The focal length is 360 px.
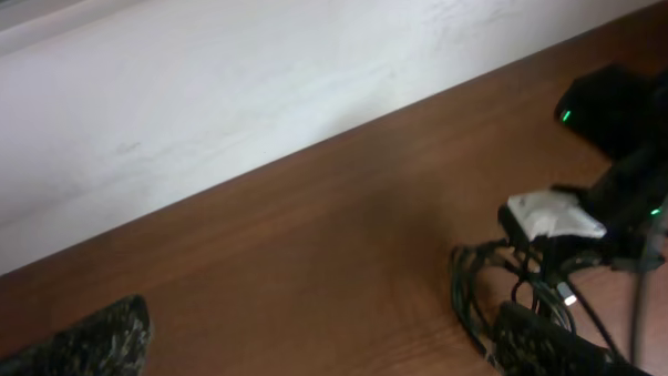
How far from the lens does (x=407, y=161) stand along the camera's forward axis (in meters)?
0.669

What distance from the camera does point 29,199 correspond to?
0.550m

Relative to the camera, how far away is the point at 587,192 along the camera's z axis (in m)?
0.358

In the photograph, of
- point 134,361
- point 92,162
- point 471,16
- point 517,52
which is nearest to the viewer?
point 134,361

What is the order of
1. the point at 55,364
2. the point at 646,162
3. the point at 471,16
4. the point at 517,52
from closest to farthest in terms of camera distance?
1. the point at 55,364
2. the point at 646,162
3. the point at 471,16
4. the point at 517,52

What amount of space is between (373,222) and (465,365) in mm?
250

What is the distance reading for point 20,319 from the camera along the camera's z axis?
61.8cm

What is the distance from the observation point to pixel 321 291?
0.572 m

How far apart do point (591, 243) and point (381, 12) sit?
0.401 meters

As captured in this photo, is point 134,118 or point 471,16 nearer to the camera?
point 134,118

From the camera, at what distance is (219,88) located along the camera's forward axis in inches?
20.68

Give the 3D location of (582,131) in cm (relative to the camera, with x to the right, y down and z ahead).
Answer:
(23.9, -5.4, 34.8)

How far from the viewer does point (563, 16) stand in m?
0.690

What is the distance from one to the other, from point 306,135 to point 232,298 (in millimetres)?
319

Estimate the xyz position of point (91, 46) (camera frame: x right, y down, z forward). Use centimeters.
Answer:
(-28.3, -16.5, 41.2)

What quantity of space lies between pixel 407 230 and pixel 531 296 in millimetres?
203

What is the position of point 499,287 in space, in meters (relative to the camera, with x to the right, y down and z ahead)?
(0.246, 0.149, 0.538)

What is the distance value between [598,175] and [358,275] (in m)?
0.436

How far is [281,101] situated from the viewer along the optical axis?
59.1 centimetres

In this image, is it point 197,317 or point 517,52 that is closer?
point 197,317

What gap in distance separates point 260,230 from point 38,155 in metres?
0.343

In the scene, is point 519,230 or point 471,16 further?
point 471,16

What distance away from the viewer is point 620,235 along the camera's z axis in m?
0.336
